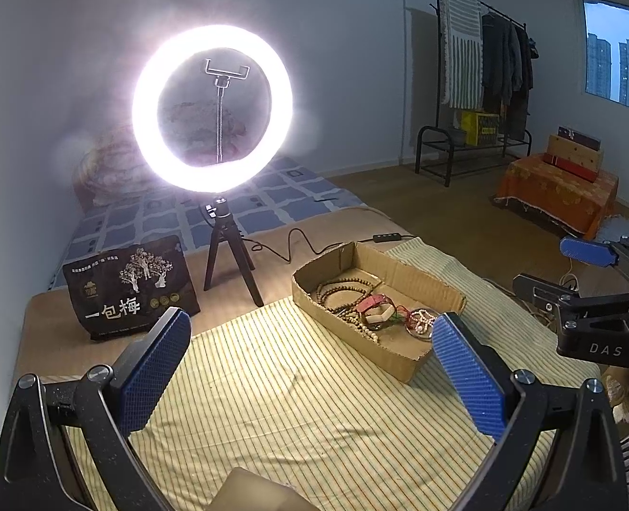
| closer one (the spot at column 278, row 306, the spot at column 208, row 112) | spot at column 278, row 306 |
| distance to the spot at column 536, row 66 minus distance to the spot at column 464, row 240 (centimeters) | 55.4 |
| the box at column 403, row 271 depth value (centimeters) | 51.6 |
| estimated depth of the spot at column 279, row 474 (centimeters) | 27.4 |
| the spot at column 424, row 154 camera distance (centimeters) | 228.4 |
